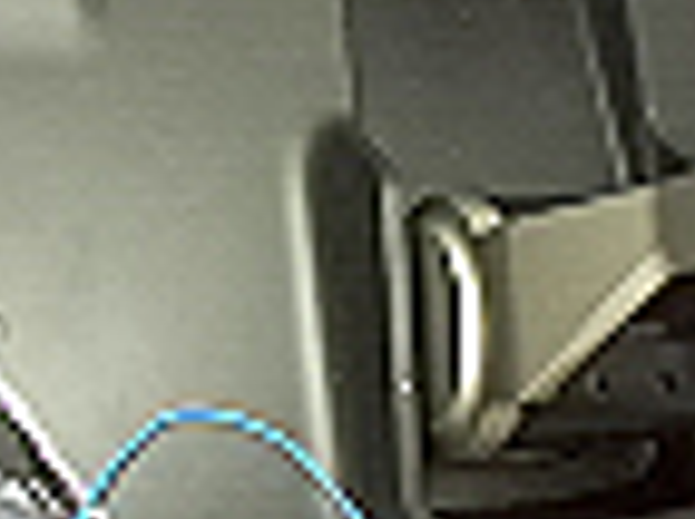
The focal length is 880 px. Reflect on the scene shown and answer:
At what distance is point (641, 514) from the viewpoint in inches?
17.46

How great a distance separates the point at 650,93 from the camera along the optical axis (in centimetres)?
54.6

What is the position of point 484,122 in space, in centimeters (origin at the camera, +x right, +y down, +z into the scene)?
(8.4, -8.3, 54.1)

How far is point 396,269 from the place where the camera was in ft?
1.356

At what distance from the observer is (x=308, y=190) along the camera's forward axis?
45.3cm

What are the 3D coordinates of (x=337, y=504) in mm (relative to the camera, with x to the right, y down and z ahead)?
(-5, 118, 413)

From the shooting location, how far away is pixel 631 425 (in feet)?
1.345

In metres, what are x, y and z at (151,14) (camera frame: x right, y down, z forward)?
(-0.098, -0.123, 0.464)

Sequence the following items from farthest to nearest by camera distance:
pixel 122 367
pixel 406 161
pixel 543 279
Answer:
pixel 406 161
pixel 122 367
pixel 543 279

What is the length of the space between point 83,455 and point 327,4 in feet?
0.898

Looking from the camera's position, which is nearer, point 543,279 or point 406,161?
point 543,279

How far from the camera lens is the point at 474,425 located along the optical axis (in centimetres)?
37.6

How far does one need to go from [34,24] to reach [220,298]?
0.523 ft

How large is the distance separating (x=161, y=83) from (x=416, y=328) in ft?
0.583

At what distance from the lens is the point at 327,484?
0.407m

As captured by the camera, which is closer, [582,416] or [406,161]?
[582,416]

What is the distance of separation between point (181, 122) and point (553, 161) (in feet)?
0.755

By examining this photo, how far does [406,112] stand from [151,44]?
15.2 centimetres

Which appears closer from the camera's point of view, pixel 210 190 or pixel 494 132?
pixel 210 190

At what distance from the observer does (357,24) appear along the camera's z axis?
54.1 cm

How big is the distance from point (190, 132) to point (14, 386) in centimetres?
15.1

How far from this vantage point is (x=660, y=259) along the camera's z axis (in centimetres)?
29.7

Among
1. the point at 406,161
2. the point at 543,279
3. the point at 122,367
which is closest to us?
the point at 543,279
